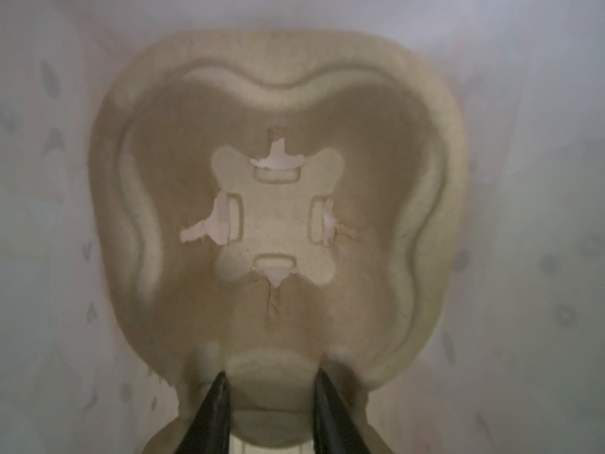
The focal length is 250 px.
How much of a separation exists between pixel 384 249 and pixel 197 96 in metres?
0.078

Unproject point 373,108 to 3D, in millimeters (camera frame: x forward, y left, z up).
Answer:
(80, -20, 32)

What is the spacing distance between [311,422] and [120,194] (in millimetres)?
96

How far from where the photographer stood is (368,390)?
0.299 ft

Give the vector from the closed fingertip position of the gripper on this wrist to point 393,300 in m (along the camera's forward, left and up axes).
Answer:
(0.005, -0.045, 0.030)

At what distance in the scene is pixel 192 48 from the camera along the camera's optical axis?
0.214ft

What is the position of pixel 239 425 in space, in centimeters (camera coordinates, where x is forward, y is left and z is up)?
(8.4, 2.2, -6.5)

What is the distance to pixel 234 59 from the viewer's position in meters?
0.070

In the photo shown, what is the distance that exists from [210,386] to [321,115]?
0.091m

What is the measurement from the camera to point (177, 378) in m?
0.081

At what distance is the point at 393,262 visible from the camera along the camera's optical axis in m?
0.094

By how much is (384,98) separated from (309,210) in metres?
0.047

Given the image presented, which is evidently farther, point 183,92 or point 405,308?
point 405,308

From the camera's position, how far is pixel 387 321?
0.310 ft

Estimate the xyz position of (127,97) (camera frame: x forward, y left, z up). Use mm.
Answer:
(64, 46, 32)

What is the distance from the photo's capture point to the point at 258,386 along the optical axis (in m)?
0.082

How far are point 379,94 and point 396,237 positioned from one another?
0.138ft

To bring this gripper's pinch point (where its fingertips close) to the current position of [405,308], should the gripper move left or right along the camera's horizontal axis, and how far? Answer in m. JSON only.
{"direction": "right", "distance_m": 0.048}

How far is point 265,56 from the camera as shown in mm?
72

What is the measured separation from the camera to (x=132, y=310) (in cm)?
7.6

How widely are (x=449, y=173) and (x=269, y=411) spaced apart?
3.52 inches

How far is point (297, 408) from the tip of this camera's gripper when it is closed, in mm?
12

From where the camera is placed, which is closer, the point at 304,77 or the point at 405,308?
the point at 304,77
